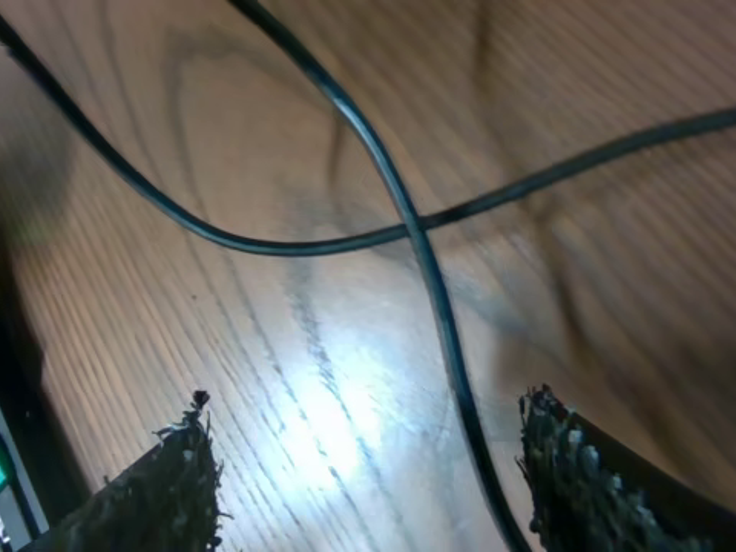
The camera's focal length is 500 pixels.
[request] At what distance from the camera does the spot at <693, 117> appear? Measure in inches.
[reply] 6.0 in
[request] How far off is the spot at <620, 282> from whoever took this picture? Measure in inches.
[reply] 6.2 in
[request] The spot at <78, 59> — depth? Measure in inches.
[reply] 10.3 in
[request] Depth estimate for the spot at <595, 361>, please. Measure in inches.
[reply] 6.2 in
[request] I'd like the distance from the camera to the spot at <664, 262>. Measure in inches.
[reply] 6.0 in
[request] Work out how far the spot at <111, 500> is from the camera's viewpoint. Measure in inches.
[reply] 2.6 in
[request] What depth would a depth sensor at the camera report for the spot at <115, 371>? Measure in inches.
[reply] 9.0 in
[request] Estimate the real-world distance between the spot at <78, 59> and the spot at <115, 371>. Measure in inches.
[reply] 6.7 in
